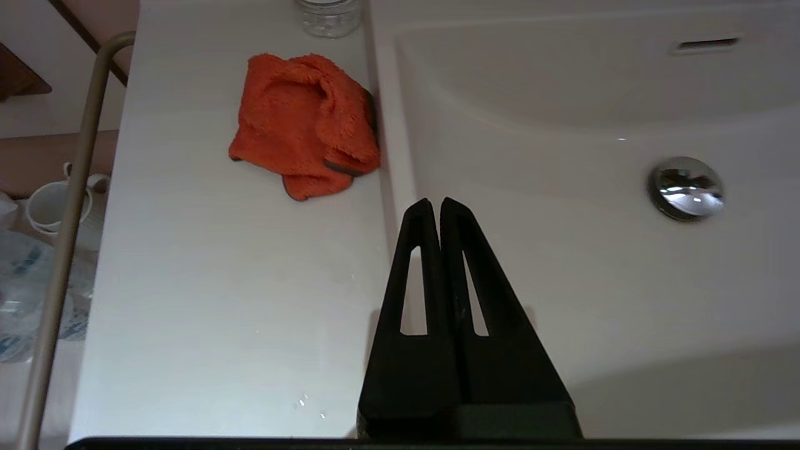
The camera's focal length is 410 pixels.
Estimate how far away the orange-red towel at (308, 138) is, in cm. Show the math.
True size ≈ 11.2 cm
Edge pixels: (295, 200), (326, 57)
Size in the image = √((326 − 295)² + (200 − 57)²) = 146 px
Distance = focal length × true size / size in the image = 410 × 11.2 / 146 = 31.5 cm
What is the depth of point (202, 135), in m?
0.355
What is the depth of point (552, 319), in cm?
34.8
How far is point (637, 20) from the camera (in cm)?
35.7
